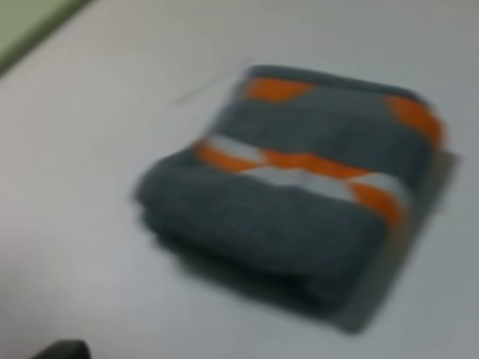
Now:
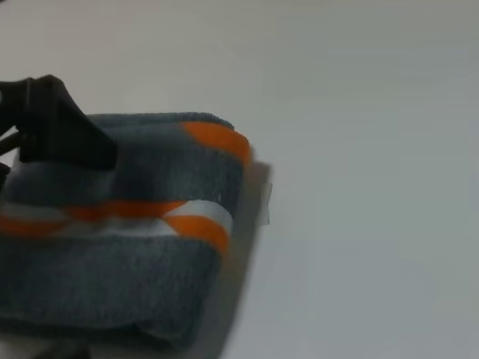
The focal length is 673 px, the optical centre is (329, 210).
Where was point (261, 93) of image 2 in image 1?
[469, 82]
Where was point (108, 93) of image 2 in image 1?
[323, 52]
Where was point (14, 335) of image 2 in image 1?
[193, 253]
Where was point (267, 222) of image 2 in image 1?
[442, 211]
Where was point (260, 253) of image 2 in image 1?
[428, 240]
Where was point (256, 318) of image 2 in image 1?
[409, 303]
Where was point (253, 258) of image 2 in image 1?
[420, 244]
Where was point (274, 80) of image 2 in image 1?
out of view
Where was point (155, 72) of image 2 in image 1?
[371, 40]
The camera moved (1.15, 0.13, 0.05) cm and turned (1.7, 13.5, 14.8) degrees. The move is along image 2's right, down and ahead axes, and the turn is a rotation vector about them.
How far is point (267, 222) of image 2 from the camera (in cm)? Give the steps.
Same point in image 1: (442, 211)
Lens distortion: small
With the camera's turn undone = (442, 211) rotated by (-1.7, -13.5, -14.8) degrees = (283, 222)
Disparity in x = 283 − 267 = 16 px
Pixels from centre = 283 − 329 = -46 px
Depth = (focal length × move right − pixels from centre × move ahead) / disparity = (673 × 1.15 − (-46) × 0.05) / 16 = (773.95 − (-2.3)) / 16 = 776.25 / 16 = 48.5 cm
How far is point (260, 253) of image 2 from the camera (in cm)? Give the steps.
Same point in image 1: (428, 240)
Lens distortion: small
With the camera's turn undone = (428, 240) rotated by (-1.7, -13.5, -14.8) degrees = (277, 254)
Disparity in x = 277 − 260 = 17 px
Pixels from centre = 277 − 329 = -52 px
Depth = (focal length × move right − pixels from centre × move ahead) / disparity = (673 × 1.15 − (-52) × 0.05) / 17 = (773.95 − (-2.6)) / 17 = 776.55 / 17 = 45.7 cm
